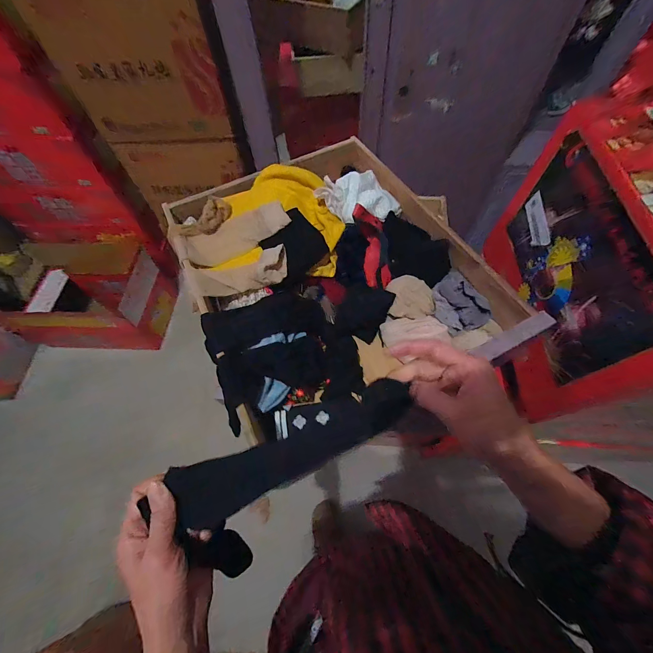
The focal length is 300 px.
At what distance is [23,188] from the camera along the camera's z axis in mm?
916

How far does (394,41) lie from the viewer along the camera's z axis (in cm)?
62.7

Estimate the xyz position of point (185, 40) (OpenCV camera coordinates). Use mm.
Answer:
(-314, -640, 681)

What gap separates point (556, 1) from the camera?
57.1 cm

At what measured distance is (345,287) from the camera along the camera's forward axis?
0.493m

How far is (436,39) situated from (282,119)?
58.3 cm

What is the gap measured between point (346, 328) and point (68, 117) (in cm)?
94.7

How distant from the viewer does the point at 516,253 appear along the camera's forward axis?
0.512 meters

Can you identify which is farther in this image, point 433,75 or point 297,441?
point 433,75

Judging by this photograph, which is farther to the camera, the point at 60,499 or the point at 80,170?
the point at 60,499

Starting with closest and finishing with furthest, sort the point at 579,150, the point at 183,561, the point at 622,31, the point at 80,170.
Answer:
the point at 183,561 → the point at 579,150 → the point at 622,31 → the point at 80,170

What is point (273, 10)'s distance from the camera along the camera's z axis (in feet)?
2.724

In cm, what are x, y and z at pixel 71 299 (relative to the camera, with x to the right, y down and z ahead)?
(-92.8, -9.7, 110.7)

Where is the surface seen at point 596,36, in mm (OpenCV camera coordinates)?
(675, -727, 763)

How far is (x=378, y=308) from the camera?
48.8 cm

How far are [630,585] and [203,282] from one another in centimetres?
50.7

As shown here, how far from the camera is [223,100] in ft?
2.576

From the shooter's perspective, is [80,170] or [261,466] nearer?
[261,466]

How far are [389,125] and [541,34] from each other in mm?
330

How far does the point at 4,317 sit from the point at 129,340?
361mm

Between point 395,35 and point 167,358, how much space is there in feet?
4.408

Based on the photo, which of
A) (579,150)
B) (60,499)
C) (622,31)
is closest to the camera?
(579,150)

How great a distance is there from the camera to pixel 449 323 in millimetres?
448
